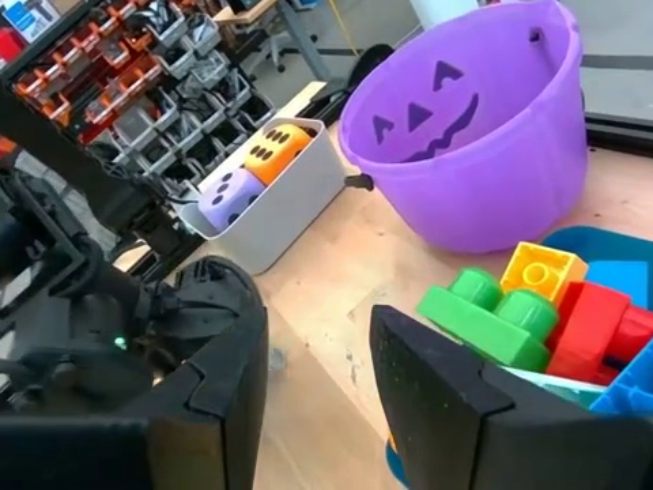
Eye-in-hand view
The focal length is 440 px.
210 millimeters forward along the gripper axis — would that still leave it short of the purple die? Return JSON.
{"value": true}
What's the left-right separation from the fingertips to the purple die? (Unit: mm) Return JSON. Count right as positive.
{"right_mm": -67}
